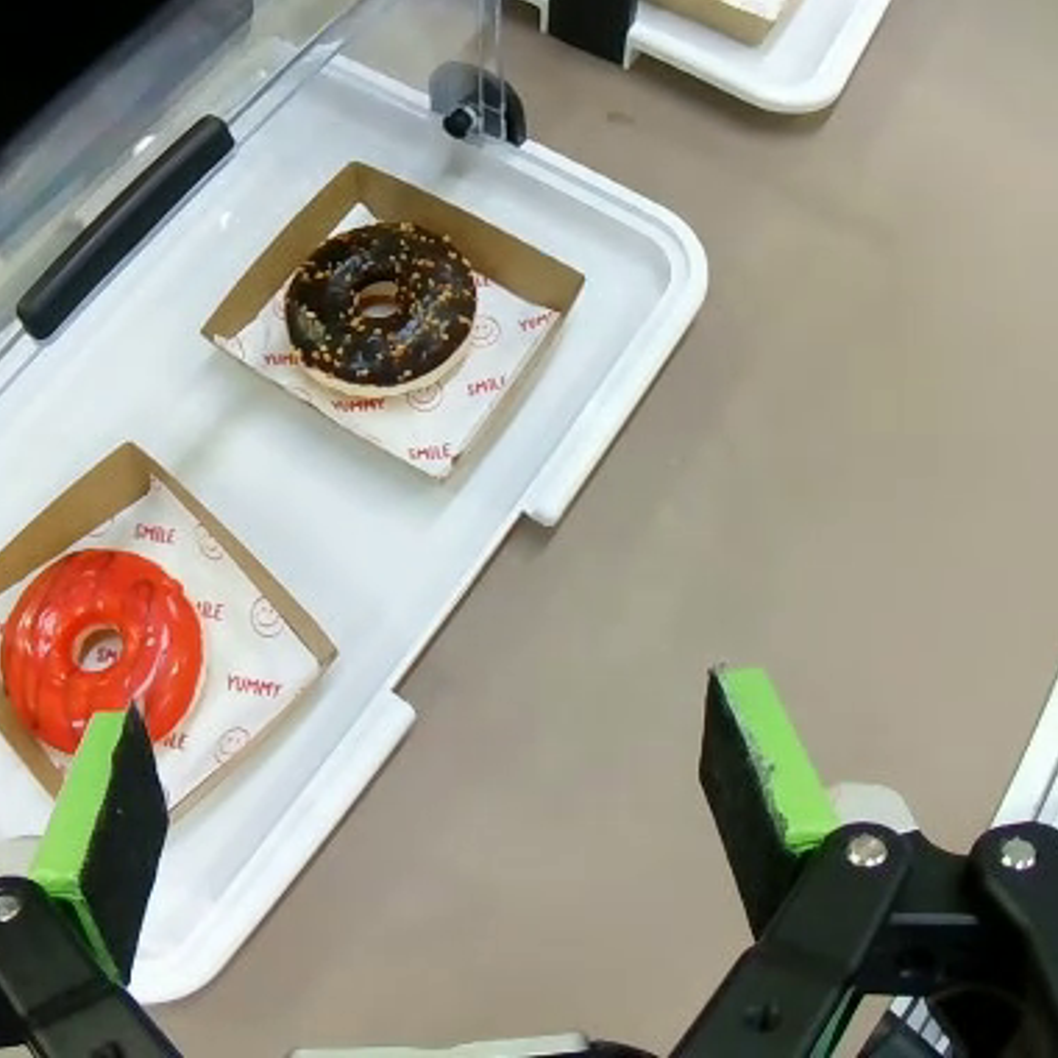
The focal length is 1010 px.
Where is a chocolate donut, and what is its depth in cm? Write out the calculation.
Position in the image: (360, 349)
Edge pixels: (285, 309), (474, 309)
Size in the image = 474 - 285 = 189 px
Actual size ≈ 9.1 cm
Distance from the camera = focal length · actual size / size in the image = 1010 · 9.1 / 189 = 48.6 cm
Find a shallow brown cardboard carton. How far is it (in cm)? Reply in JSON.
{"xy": [118, 480], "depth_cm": 45.5}
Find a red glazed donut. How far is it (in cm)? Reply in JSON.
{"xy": [93, 591], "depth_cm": 42.1}
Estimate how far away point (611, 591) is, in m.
0.447
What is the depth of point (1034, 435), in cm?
46.6
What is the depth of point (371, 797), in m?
0.412
